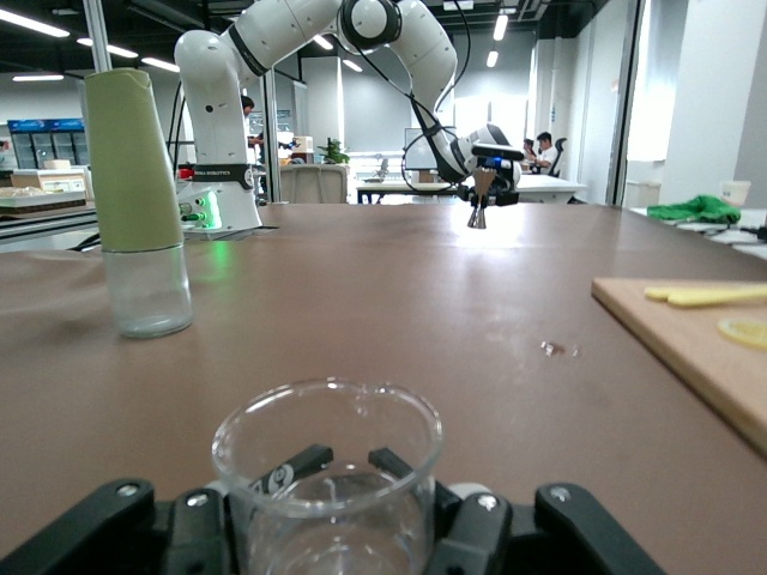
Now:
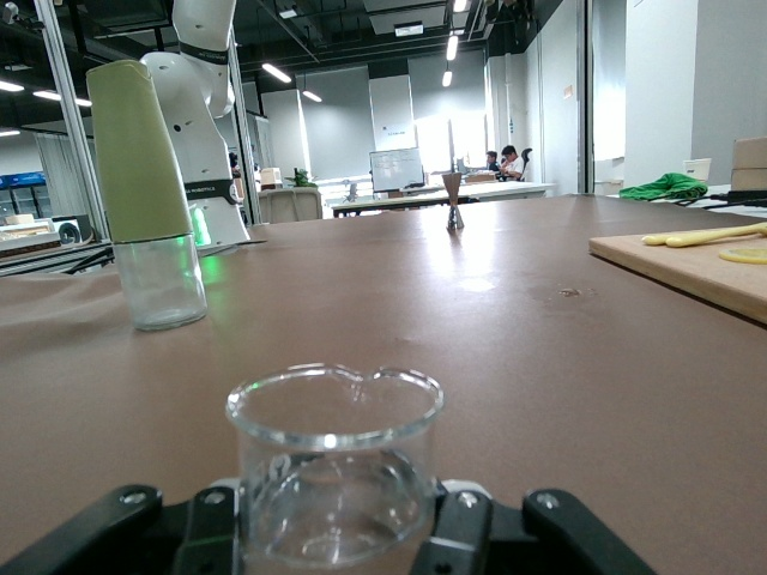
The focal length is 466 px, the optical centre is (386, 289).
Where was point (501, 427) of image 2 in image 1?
hidden
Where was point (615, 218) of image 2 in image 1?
[632, 246]
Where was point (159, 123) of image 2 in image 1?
[156, 135]
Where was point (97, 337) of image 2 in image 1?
[82, 339]
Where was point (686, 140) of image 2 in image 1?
[733, 151]
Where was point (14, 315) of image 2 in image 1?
[14, 298]
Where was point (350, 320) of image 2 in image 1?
[325, 354]
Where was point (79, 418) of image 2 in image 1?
[32, 451]
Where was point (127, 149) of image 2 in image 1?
[120, 159]
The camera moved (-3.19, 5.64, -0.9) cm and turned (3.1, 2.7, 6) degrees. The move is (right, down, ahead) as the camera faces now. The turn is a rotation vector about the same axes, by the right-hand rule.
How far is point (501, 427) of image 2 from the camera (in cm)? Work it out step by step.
Same point in image 1: hidden, so can't triangulate
Depth ≈ 20.9 cm
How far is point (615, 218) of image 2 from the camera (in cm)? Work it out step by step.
Same point in image 1: (632, 246)
Lens distortion: small
Without the rotation = (632, 246) rotated by (-3.1, -2.7, -6) degrees = (599, 248)
Parallax in y = 248 - 218 = 30 px
Pixels from centre = 248 - 289 = -41 px
Depth = (focal length · move down - pixels from centre · move ahead) / parallax = (466 · 5.64 - (-41) · (-0.9)) / 30 = (2628.24 - 36.9) / 30 = 2591.34 / 30 = 86.4 cm
